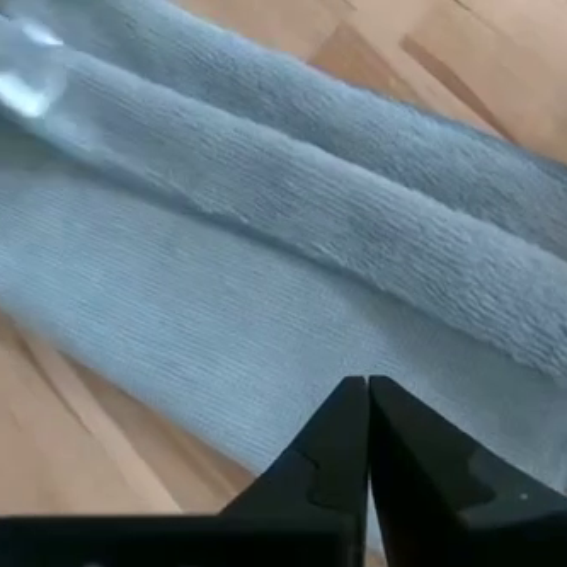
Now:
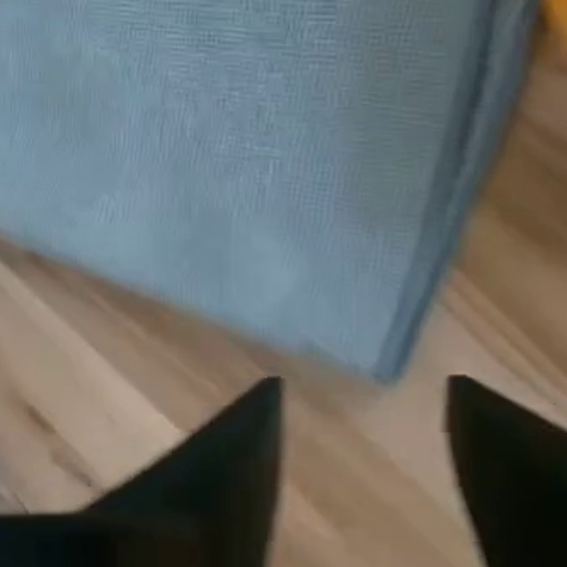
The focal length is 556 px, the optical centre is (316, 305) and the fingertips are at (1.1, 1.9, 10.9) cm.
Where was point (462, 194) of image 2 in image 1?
out of view
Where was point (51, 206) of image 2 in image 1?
[165, 362]
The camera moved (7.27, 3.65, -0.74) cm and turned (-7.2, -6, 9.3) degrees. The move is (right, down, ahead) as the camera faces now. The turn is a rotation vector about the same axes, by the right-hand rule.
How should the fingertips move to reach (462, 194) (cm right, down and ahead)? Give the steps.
Match in image 1: out of view, so can't triangulate
Estimated depth ~ 17.6 cm
Right of the camera = (x - centre x) * depth / focal length = (462 - 316) * 17.6 / 556 = 4.6 cm
Down from the camera = (y - centre y) * depth / focal length = (194 - 305) * 17.6 / 556 = -3.5 cm
From the fingertips = (right, down, depth) - fingertips = (4.6, -3.5, 17.6) - (1.1, 1.9, 10.9) = (3.5, -5.4, 6.7) cm
Between the fingers? no
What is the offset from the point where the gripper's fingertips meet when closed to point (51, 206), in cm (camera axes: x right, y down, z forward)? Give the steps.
Match in image 1: (165, 362)
Lens distortion: small
Without the rotation = (165, 362) rotated by (7.2, 6, -9.3) degrees = (232, 310)
Shift in x = 232 - 51 = 181 px
Pixels from centre = 232 - 316 = -84 px
Depth = (focal length * move right - pixels from centre * move ahead) / shift = (556 * 7.27 - (-84) * (-0.74)) / 181 = (4042.12 - 62.16) / 181 = 3979.96 / 181 = 22.0 cm
Right of the camera = (x - centre x) * depth / focal length = (51 - 316) * 22.0 / 556 = -10.5 cm
Down from the camera = (y - centre y) * depth / focal length = (206 - 305) * 22.0 / 556 = -3.9 cm
From the fingertips = (right, down, depth) - fingertips = (-10.5, -3.9, 22.0) - (1.1, 1.9, 10.9) = (-11.6, -5.8, 11.1) cm
Between the fingers? no
